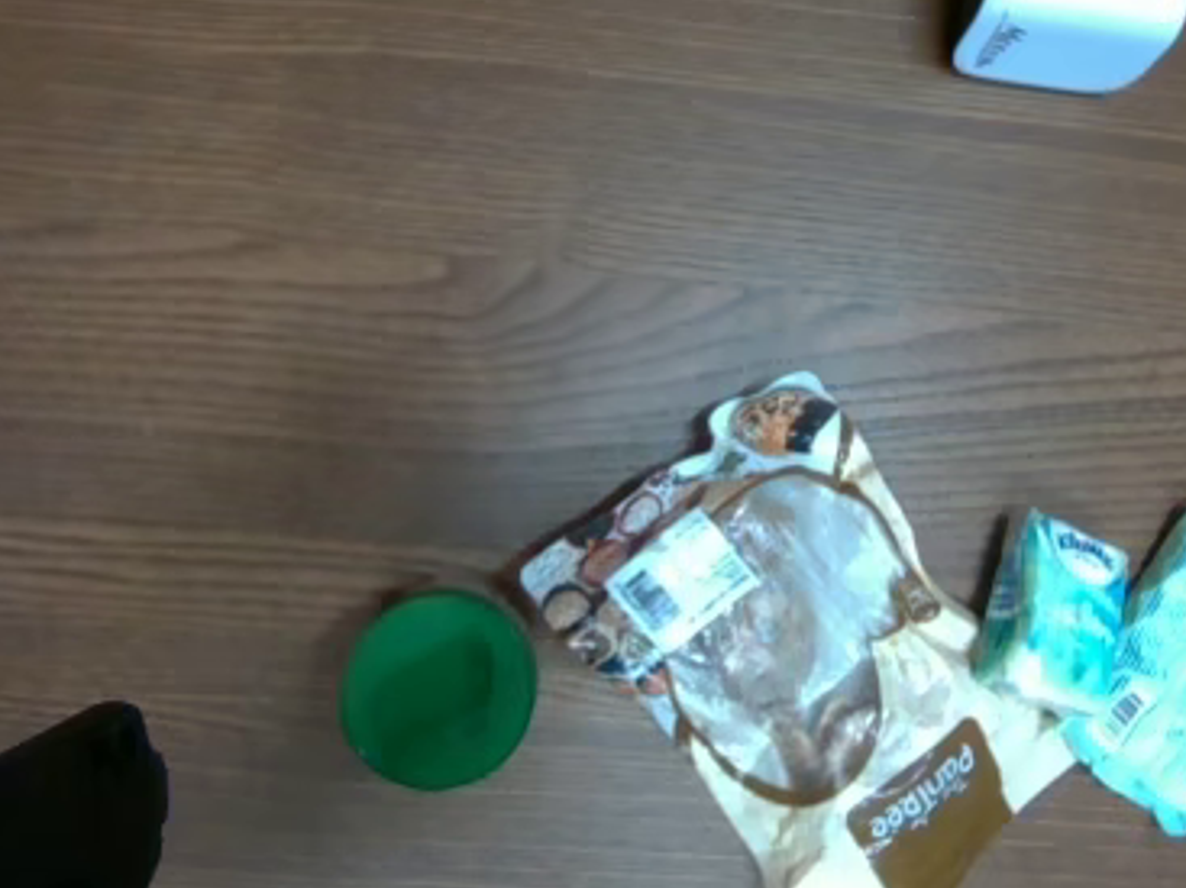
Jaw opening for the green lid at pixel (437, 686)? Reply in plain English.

That'd be about 2.6 inches.

